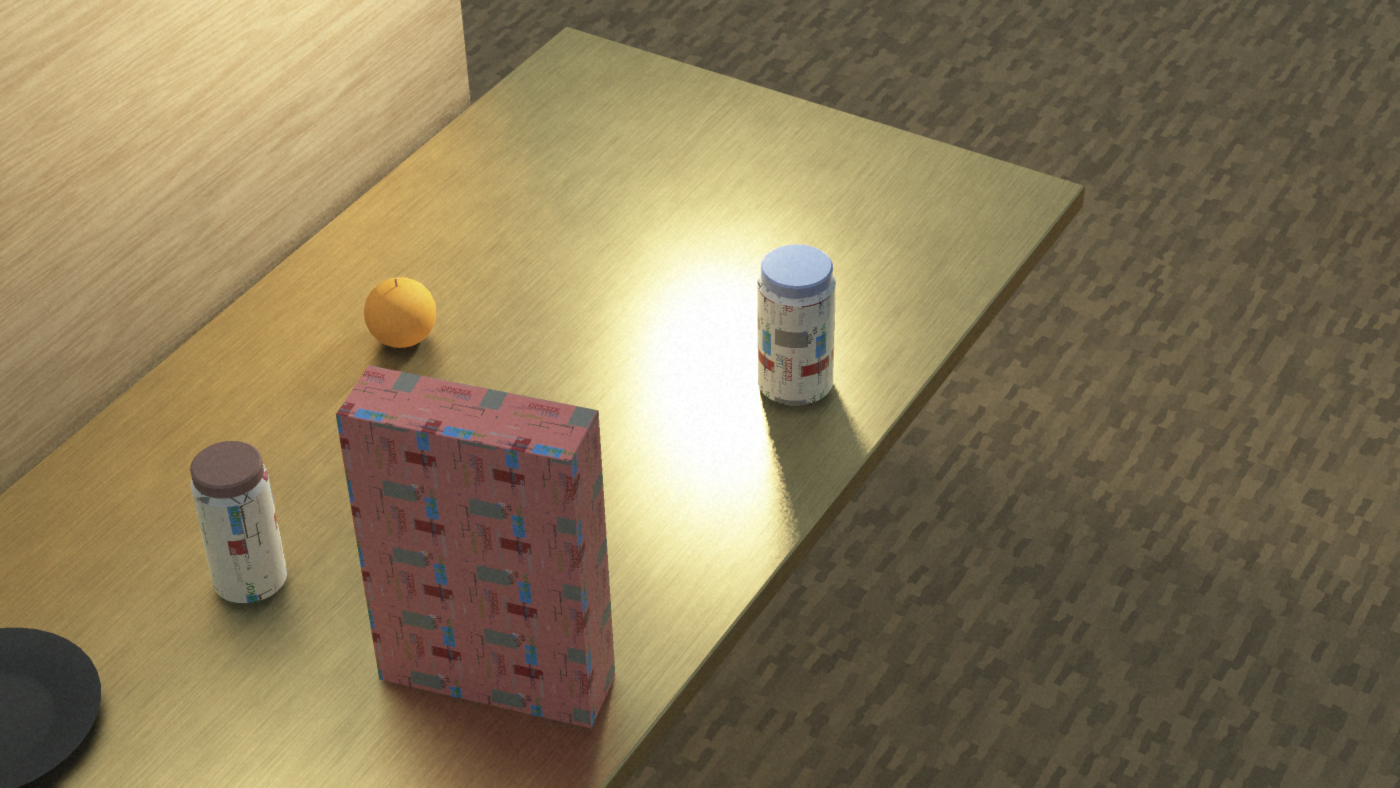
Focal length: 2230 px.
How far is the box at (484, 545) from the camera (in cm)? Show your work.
Physical span ~ 20.1 cm
Edge pixels: (359, 554), (606, 538)
Span in pixels = sqrt((606 - 359)**2 + (554 - 538)**2) = 248 px
Depth = focal length * physical span / span in pixels = 2230 * 20.1 / 248 = 180.7 cm
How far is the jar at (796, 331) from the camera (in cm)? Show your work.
Physical span ~ 15.6 cm
Edge pixels: (796, 244), (796, 405)
Span in pixels = 405 - 244 = 161 px
Depth = focal length * physical span / span in pixels = 2230 * 15.6 / 161 = 216.1 cm
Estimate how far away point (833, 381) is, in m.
2.16
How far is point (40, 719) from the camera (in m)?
1.84
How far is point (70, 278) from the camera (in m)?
2.29
